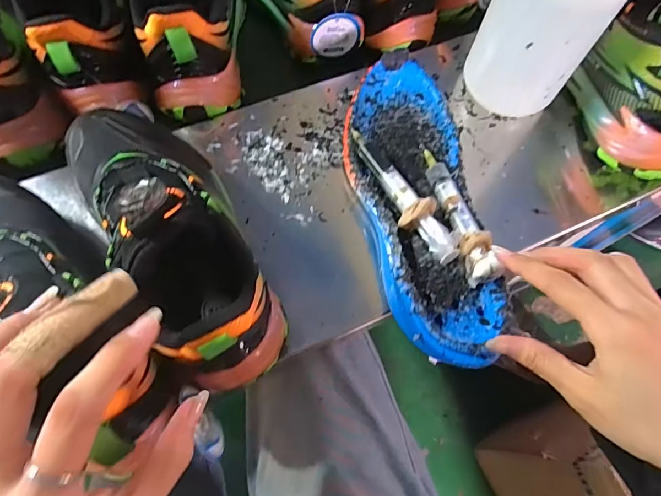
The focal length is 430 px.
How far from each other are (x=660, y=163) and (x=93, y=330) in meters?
0.450

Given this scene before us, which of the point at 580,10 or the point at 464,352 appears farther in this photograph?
the point at 580,10

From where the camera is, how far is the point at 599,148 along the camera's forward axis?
40.3 centimetres

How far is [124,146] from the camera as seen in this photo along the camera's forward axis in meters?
0.319

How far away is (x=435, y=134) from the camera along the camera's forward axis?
15.30 inches

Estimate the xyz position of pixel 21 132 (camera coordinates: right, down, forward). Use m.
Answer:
(-0.271, -0.101, 0.379)

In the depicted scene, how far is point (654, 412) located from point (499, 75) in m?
0.297

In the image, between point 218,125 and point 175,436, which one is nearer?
point 175,436

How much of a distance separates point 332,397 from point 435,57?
0.356 m

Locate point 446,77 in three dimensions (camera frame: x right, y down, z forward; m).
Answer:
(0.118, -0.174, 0.442)

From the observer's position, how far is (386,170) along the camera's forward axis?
343mm

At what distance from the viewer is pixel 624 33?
0.361 m

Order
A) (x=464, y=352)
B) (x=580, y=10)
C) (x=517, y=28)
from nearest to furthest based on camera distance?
(x=464, y=352)
(x=580, y=10)
(x=517, y=28)

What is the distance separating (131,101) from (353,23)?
22.1cm

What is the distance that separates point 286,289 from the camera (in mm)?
357

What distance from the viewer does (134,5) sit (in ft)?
1.221

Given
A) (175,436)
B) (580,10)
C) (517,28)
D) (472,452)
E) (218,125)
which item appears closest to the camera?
(175,436)

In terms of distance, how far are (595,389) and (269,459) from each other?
28.8 centimetres

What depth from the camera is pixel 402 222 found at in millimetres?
325

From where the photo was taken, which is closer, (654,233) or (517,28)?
(517,28)

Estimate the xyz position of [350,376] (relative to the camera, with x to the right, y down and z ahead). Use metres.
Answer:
(0.018, 0.118, 0.398)

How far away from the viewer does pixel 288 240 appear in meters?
0.367

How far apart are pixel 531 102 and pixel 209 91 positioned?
0.300 m
